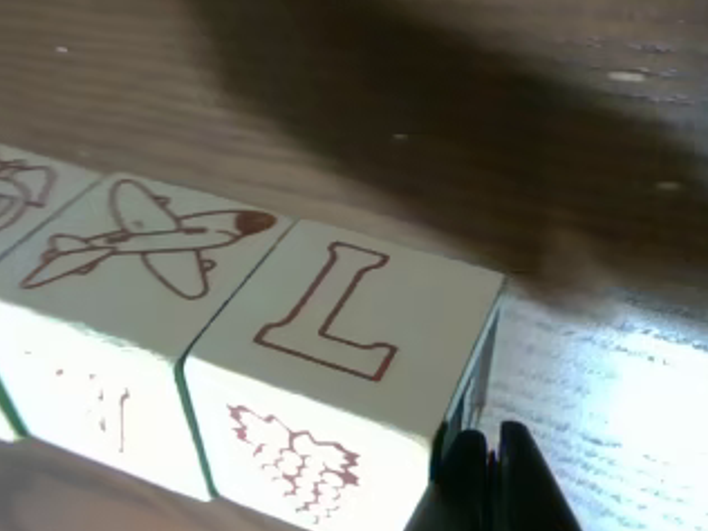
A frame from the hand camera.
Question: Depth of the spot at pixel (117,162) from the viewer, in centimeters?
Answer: 19.0 centimeters

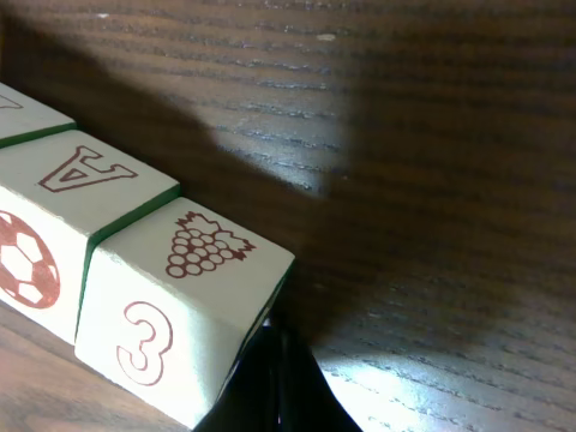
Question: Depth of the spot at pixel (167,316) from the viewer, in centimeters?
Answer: 6.5 centimeters

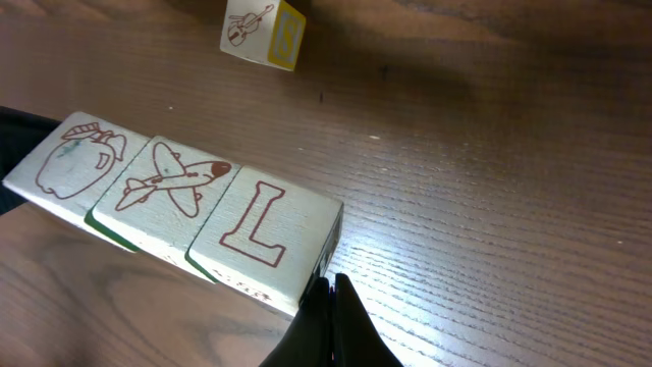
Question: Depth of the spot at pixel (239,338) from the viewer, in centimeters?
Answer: 23.0 centimeters

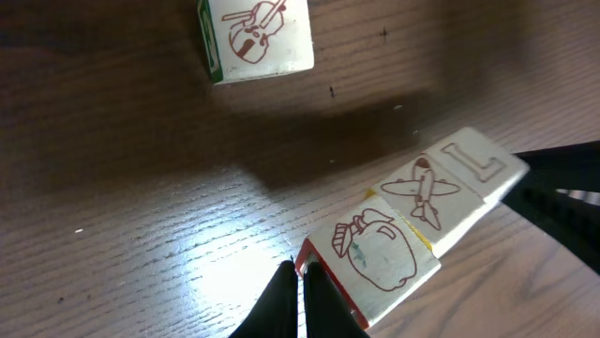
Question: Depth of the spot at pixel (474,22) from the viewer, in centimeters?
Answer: 16.1 centimeters

